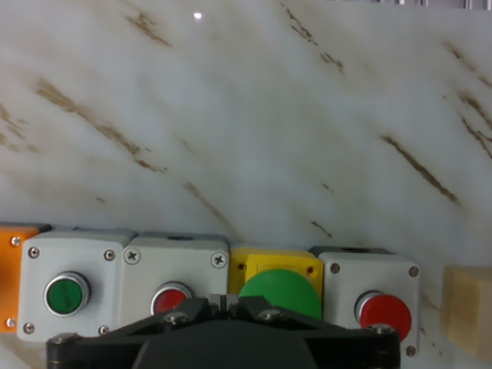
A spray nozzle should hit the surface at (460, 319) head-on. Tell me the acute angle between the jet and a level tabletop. 4 deg
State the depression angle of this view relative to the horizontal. 85 deg
